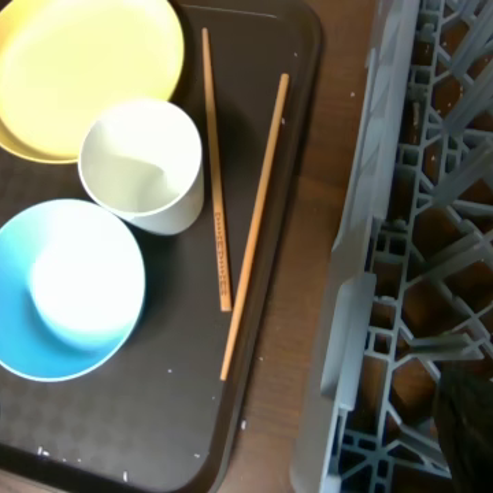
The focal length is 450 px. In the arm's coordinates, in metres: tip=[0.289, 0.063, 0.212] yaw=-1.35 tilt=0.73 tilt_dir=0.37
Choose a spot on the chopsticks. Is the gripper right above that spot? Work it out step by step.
Chopsticks: at (252, 233)
Spot straight below the gripper: (248, 387)
Offset right in the image ≈ 0.005 m
Offset up in the image ≈ 0.108 m
Image right, in the arm's axes = (cos(yaw), sin(yaw)) = (cos(-1.35), sin(-1.35)) = (0.219, -0.976)
Image up, in the arm's axes = (-sin(yaw), cos(yaw)) = (0.976, 0.219)
Move = offset right * image right + offset up * image up = 0.005 * (0.219, -0.976) + 0.108 * (0.976, 0.219) = (0.107, 0.019) m
Target = tip + move = (0.289, 0.063) + (0.107, 0.019) = (0.396, 0.082) m
Length of the move = sqrt(0.107^2 + 0.019^2) = 0.109 m
Lined up (within 0.02 m)? 0.109 >= 0.02, so no
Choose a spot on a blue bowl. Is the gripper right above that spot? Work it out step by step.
Blue bowl: at (58, 291)
Spot straight below the gripper: (248, 387)
Offset right in the image ≈ -0.143 m
Offset up in the image ≈ 0.068 m
Image right, in the arm's axes = (cos(yaw), sin(yaw)) = (cos(-1.35), sin(-1.35)) = (0.219, -0.976)
Image up, in the arm's axes = (-sin(yaw), cos(yaw)) = (0.976, 0.219)
Move = offset right * image right + offset up * image up = -0.143 * (0.219, -0.976) + 0.068 * (0.976, 0.219) = (0.035, 0.154) m
Target = tip + move = (0.289, 0.063) + (0.035, 0.154) = (0.324, 0.217) m
Length of the move = sqrt(0.035^2 + 0.154^2) = 0.158 m
Lined up (within 0.02 m)? 0.158 >= 0.02, so no
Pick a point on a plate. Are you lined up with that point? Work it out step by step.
Plate: at (60, 62)
Spot straight below the gripper: (248, 387)
Offset right in the image ≈ -0.159 m
Offset up in the image ≈ 0.270 m
Image right, in the arm's axes = (cos(yaw), sin(yaw)) = (cos(-1.35), sin(-1.35)) = (0.219, -0.976)
Image up, in the arm's axes = (-sin(yaw), cos(yaw)) = (0.976, 0.219)
Move = offset right * image right + offset up * image up = -0.159 * (0.219, -0.976) + 0.270 * (0.976, 0.219) = (0.229, 0.214) m
Target = tip + move = (0.289, 0.063) + (0.229, 0.214) = (0.518, 0.277) m
Length of the move = sqrt(0.229^2 + 0.214^2) = 0.313 m
Lined up (within 0.02 m)? 0.313 >= 0.02, so no
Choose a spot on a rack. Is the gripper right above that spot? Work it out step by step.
Rack: at (485, 206)
Spot straight below the gripper: (248, 387)
Offset right in the image ≈ 0.163 m
Offset up in the image ≈ 0.118 m
Image right, in the arm's axes = (cos(yaw), sin(yaw)) = (cos(-1.35), sin(-1.35)) = (0.219, -0.976)
Image up, in the arm's axes = (-sin(yaw), cos(yaw)) = (0.976, 0.219)
Move = offset right * image right + offset up * image up = 0.163 * (0.219, -0.976) + 0.118 * (0.976, 0.219) = (0.151, -0.133) m
Target = tip + move = (0.289, 0.063) + (0.151, -0.133) = (0.440, -0.070) m
Length of the move = sqrt(0.151^2 + (-0.133)^2) = 0.201 m
Lined up (within 0.02 m)? 0.201 >= 0.02, so no
